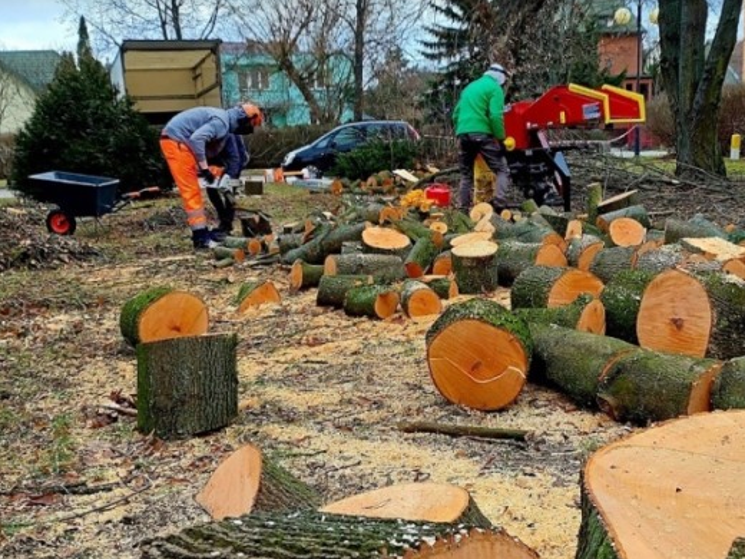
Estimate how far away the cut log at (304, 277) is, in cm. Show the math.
Edge pixels: (288, 275), (322, 275)
Real size ≈ 29.2 cm
Size in pixels = 322 - 288 = 34 px
Focal length ≈ 810 px
Depth = focal length × real size / size in pixels = 810 × 29.2 / 34 = 695.6 cm
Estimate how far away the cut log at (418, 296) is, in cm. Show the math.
Edge pixels: (400, 301), (441, 301)
Real size ≈ 28.1 cm
Size in pixels = 441 - 400 = 41 px
Depth = focal length × real size / size in pixels = 810 × 28.1 / 41 = 555.1 cm
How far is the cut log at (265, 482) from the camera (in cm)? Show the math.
Edge pixels: (198, 504), (312, 490)
Real size ≈ 35.4 cm
Size in pixels = √((312 - 198)² + (504 - 490)²) = 115 px
Depth = focal length × real size / size in pixels = 810 × 35.4 / 115 = 249.3 cm
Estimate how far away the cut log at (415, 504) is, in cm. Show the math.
Edge pixels: (319, 509), (487, 520)
Real size ≈ 37.4 cm
Size in pixels = √((487 - 319)² + (520 - 509)²) = 168 px
Depth = focal length × real size / size in pixels = 810 × 37.4 / 168 = 180.3 cm
